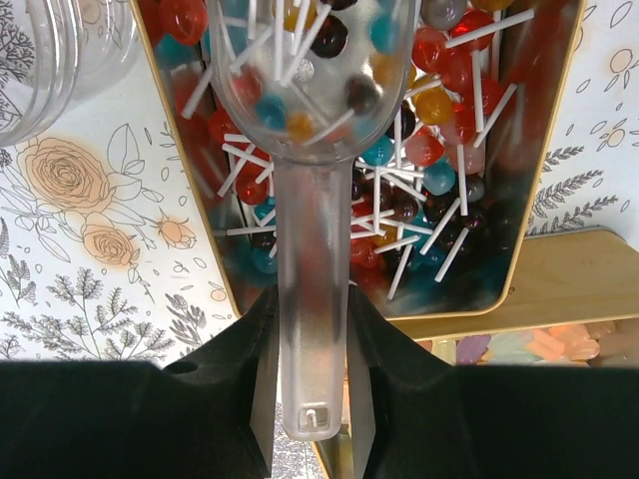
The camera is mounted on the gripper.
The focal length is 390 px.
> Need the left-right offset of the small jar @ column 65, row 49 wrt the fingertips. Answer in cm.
Roughly 9.8 cm left for the small jar @ column 65, row 49.
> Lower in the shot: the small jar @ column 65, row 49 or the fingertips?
The fingertips are lower in the shot.
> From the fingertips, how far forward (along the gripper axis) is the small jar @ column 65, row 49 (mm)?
74 mm more.
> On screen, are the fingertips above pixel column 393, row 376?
Yes.
